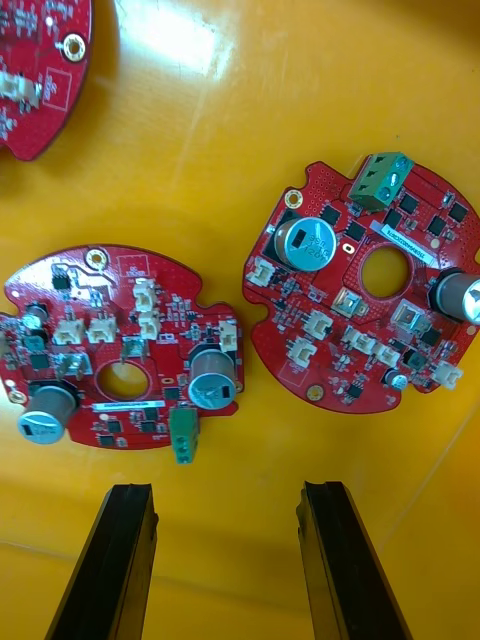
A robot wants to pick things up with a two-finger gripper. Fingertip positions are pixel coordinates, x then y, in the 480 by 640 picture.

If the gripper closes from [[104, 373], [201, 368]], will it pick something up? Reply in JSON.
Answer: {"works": false, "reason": "misses"}

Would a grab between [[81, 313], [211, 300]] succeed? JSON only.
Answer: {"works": true}

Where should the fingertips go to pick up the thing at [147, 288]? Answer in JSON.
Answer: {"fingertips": [[103, 310], [190, 304]]}

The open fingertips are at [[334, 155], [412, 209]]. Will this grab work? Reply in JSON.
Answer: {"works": true}

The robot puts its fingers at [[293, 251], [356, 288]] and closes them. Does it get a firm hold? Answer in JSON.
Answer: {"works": false, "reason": "misses"}

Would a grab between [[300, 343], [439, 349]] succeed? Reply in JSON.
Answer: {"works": false, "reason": "blocked"}

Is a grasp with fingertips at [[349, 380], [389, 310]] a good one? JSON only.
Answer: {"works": true}

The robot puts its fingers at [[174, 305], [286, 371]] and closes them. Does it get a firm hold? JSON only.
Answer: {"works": false, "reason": "misses"}

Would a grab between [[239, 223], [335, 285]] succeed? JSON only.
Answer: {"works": true}

